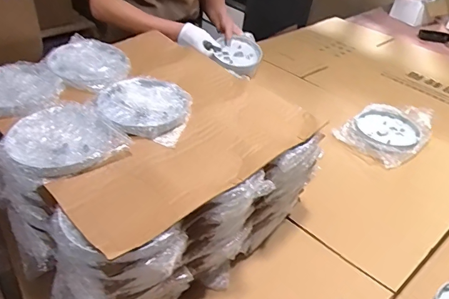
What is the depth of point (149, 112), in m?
0.607
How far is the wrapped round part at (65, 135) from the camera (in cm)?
54.3
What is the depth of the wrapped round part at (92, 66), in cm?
70.5
